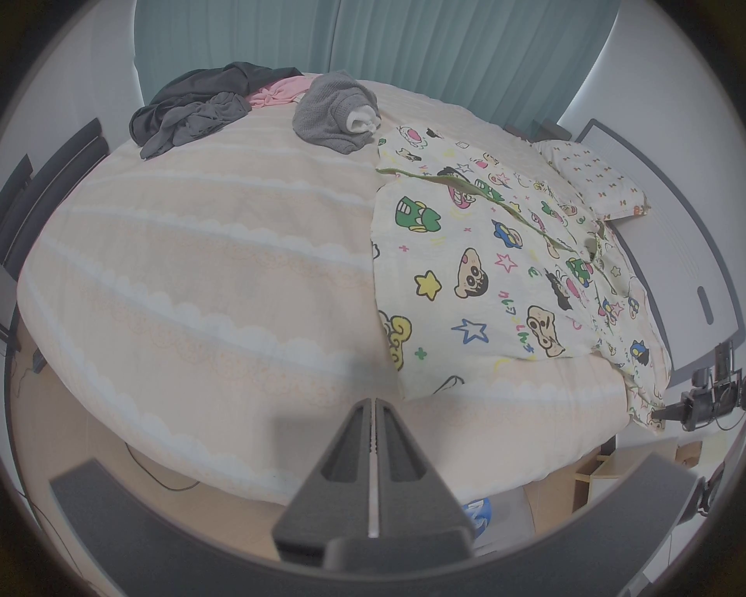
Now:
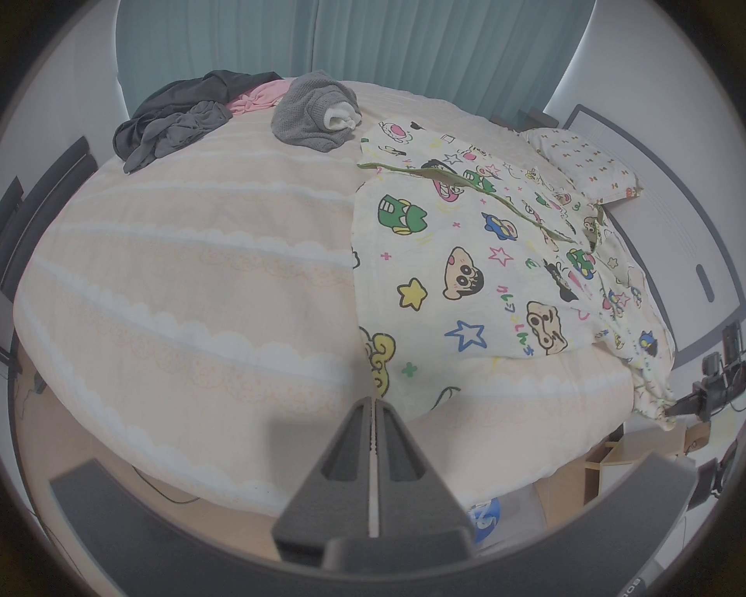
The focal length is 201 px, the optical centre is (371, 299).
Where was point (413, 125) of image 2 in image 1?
[429, 132]
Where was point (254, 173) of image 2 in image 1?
[275, 171]
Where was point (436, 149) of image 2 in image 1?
[450, 158]
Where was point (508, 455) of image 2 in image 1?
[506, 450]
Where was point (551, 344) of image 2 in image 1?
[549, 345]
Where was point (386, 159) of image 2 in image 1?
[403, 165]
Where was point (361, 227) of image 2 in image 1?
[381, 232]
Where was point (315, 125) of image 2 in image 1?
[337, 126]
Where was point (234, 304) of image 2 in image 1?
[260, 299]
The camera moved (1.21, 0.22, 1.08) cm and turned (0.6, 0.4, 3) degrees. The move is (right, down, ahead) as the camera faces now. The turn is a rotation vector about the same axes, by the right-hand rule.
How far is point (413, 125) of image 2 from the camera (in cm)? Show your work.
In image 1: (429, 132)
Lens distortion: too large to triangulate
Estimated depth ≈ 26.9 cm
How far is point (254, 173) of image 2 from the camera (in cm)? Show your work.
In image 1: (275, 171)
Lens distortion: too large to triangulate
Estimated depth ≈ 18.4 cm
